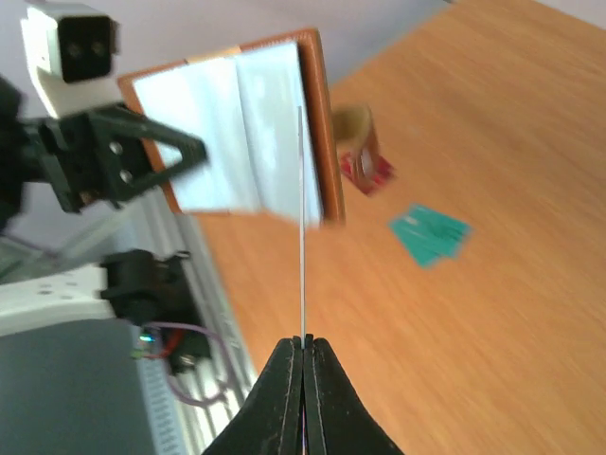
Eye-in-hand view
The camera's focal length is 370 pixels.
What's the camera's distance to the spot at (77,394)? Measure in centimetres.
59.9

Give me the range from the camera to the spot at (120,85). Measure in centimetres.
24.7

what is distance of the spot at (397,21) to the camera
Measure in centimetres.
74.5

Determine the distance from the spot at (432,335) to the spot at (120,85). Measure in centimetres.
41.0

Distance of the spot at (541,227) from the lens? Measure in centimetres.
45.5

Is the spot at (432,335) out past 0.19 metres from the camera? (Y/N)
Y.

